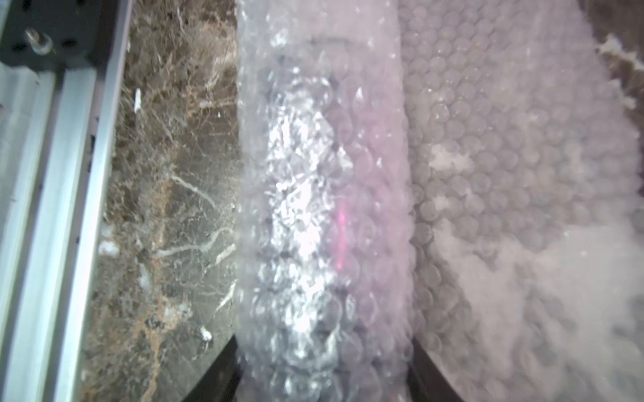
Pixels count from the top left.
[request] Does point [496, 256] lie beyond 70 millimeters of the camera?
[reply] yes
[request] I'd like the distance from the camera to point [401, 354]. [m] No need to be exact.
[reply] approx. 0.07 meters
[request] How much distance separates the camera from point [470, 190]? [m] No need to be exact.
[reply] approx. 0.12 meters
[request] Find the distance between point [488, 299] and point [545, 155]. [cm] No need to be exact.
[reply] approx. 8 centimeters
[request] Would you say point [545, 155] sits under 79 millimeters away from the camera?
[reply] no
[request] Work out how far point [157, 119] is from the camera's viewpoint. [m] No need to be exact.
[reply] approx. 0.14 meters
